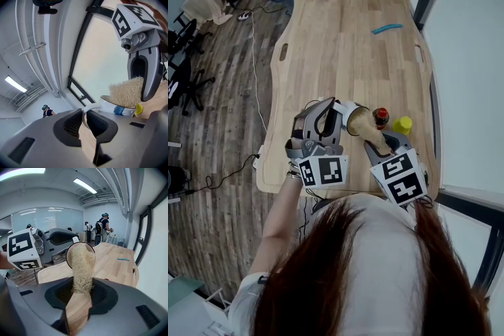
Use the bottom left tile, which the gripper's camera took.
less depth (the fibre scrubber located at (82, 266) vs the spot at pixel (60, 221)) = fibre scrubber located at (82, 266)
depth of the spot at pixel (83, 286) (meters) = 0.08
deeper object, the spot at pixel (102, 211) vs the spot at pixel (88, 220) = spot at pixel (88, 220)
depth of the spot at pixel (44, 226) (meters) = 1.96
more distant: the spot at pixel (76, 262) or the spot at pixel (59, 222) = spot at pixel (59, 222)
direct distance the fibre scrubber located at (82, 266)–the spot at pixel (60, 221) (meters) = 3.26
